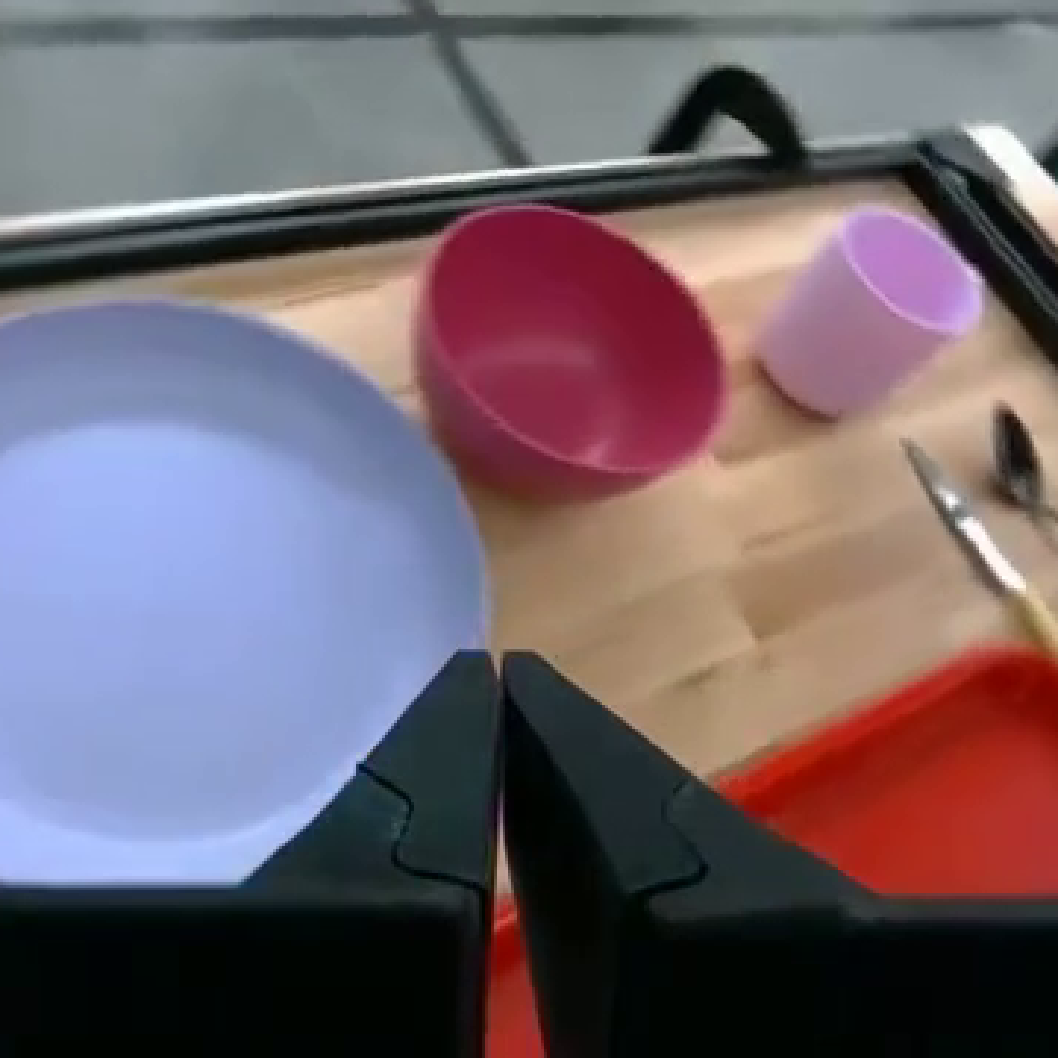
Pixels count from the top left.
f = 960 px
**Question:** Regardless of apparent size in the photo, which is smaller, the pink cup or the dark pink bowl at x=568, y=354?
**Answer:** pink cup

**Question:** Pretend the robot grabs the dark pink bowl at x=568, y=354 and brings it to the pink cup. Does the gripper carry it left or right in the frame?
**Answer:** right

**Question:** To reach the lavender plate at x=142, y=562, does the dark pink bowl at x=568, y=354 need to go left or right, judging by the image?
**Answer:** left

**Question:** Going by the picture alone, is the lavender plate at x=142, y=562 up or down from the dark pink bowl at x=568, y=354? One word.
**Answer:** down

